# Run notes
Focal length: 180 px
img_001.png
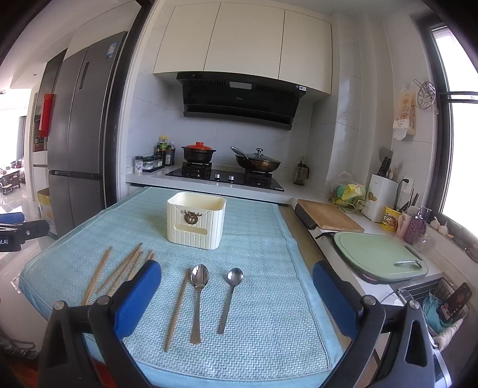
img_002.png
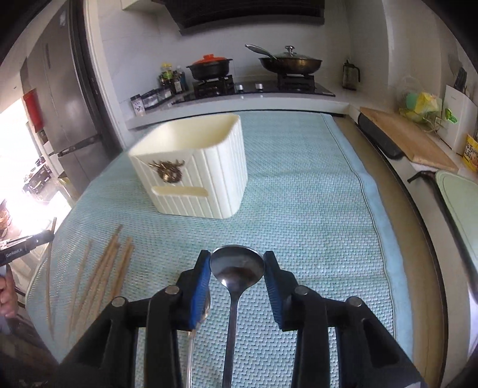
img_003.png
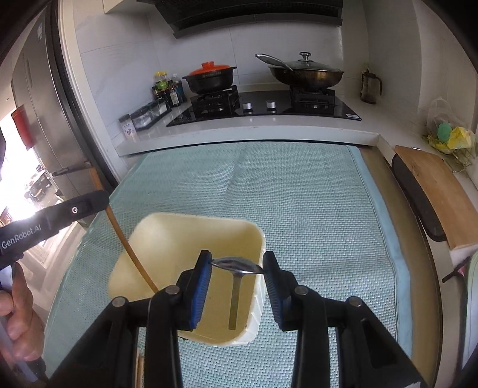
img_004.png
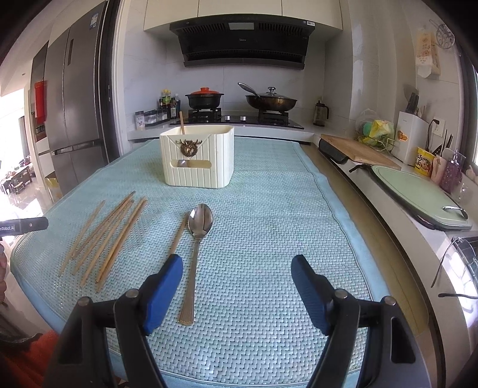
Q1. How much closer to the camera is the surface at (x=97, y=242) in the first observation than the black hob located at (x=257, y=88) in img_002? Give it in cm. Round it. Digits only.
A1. 25

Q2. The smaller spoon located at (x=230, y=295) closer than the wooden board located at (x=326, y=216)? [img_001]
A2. Yep

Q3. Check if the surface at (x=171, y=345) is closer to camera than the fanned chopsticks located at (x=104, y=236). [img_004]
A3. Yep

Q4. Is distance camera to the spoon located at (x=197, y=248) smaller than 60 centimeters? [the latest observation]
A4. Yep

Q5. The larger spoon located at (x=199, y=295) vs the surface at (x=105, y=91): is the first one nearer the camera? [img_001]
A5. Yep

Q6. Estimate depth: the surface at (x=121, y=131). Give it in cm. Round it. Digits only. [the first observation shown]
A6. 86

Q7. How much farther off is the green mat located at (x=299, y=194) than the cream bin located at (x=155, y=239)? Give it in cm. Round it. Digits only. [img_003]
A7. 16

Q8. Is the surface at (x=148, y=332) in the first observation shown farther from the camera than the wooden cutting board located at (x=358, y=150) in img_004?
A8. Nope

